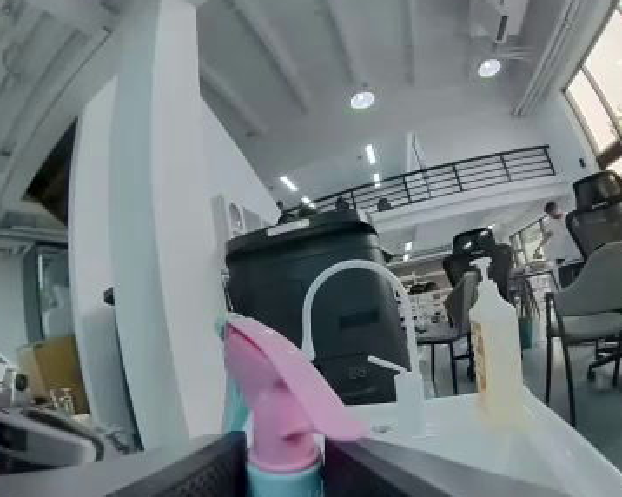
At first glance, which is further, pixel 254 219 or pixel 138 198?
pixel 254 219

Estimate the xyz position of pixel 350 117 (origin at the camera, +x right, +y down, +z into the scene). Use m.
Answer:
(0.928, -3.073, 6.019)

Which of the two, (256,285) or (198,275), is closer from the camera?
(198,275)

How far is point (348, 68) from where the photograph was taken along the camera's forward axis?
5067 mm

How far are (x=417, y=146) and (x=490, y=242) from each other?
17.079 ft

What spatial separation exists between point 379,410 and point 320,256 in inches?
18.26

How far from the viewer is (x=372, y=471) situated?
0.060m

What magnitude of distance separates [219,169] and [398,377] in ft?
8.581

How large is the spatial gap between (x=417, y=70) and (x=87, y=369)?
281.44 inches

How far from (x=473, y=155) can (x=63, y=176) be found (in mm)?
7345

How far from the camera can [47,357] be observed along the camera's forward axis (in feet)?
2.934

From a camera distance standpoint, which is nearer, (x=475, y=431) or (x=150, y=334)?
(x=475, y=431)

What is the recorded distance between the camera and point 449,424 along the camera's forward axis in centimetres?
41.9

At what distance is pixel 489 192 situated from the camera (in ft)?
18.479

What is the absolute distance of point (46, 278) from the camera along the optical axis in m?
1.472

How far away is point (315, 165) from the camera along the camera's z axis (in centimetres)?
657.1

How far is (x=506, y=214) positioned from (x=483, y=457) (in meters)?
7.097

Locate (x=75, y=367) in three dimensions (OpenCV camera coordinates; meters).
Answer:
(-1.276, 0.594, 1.000)

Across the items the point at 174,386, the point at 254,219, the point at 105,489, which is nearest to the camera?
the point at 105,489

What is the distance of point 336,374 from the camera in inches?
28.17

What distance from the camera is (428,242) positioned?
607.8 cm

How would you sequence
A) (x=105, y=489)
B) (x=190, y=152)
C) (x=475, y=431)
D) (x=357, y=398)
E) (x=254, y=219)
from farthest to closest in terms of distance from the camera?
(x=254, y=219), (x=190, y=152), (x=357, y=398), (x=475, y=431), (x=105, y=489)

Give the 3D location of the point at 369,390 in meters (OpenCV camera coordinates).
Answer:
(0.180, 0.412, 0.698)
